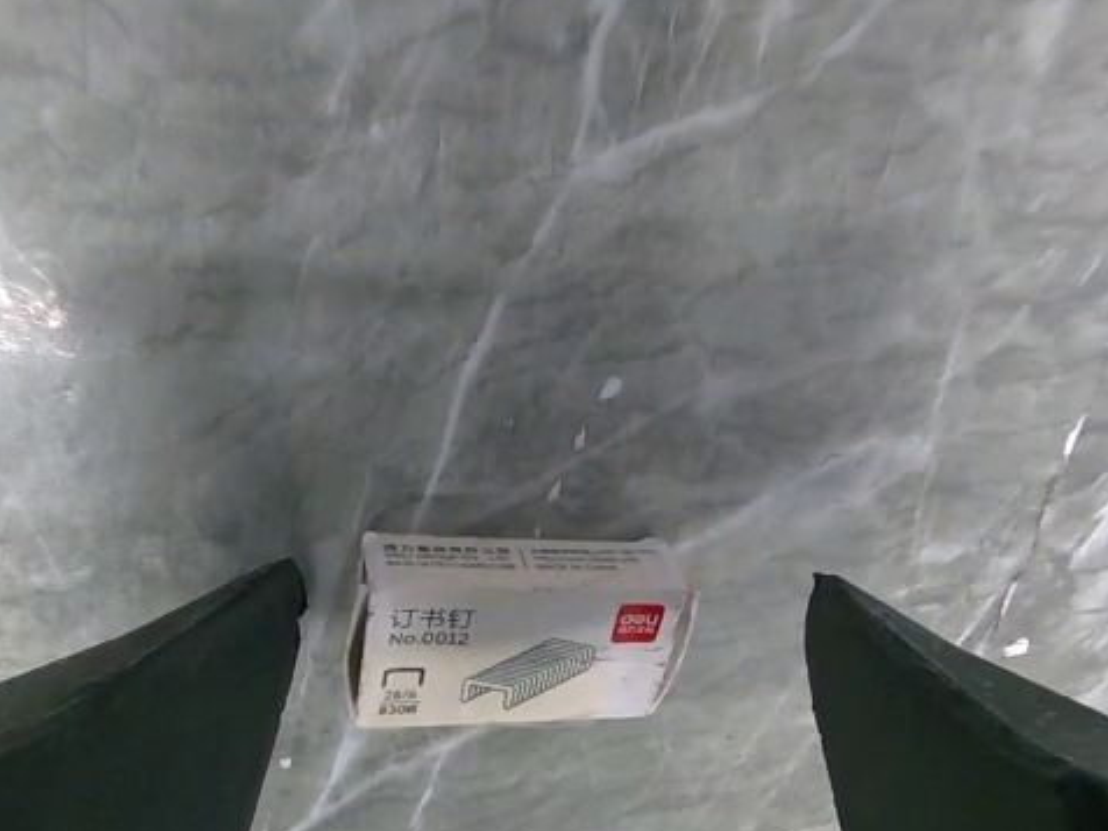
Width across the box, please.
3.2 cm

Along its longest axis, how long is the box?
5.8 cm

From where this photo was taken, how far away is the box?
14.8 cm

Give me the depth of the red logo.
15.8 cm

